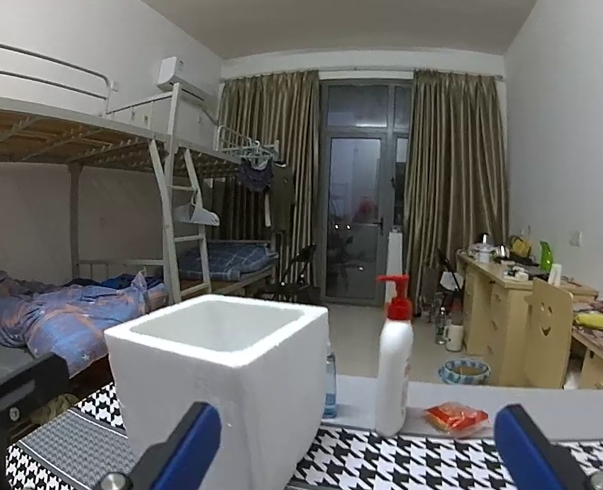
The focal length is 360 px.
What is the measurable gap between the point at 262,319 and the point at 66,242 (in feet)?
8.311

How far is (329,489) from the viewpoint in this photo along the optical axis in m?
0.295

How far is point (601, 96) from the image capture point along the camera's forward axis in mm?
1379

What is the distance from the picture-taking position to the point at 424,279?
3458 millimetres

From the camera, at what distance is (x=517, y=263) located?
2.407 metres

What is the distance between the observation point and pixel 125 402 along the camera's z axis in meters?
0.301

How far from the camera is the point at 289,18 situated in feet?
10.835

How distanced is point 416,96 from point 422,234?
154.5 cm

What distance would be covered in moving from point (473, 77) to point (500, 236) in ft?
6.007

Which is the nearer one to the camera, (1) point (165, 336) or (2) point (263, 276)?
(1) point (165, 336)

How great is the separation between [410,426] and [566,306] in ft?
2.584

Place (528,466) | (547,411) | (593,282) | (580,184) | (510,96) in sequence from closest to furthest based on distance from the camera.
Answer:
1. (528,466)
2. (547,411)
3. (593,282)
4. (580,184)
5. (510,96)

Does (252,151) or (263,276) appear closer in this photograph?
(252,151)

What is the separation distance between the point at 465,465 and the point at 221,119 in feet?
14.772

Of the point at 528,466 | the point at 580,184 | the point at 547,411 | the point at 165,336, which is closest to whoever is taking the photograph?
the point at 528,466

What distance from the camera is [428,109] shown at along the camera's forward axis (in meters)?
3.580

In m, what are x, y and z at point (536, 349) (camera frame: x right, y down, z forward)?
(0.847, 0.359, 1.070)

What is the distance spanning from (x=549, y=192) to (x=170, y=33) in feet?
12.644

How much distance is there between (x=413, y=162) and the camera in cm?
365.4

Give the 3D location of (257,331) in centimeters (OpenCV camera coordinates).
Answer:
(-5.3, 10.0, 41.4)

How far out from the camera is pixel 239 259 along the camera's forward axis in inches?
136.14

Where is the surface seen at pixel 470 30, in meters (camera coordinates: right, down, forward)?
(1.618, -2.351, 3.013)

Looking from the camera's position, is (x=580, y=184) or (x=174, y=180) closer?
(x=580, y=184)
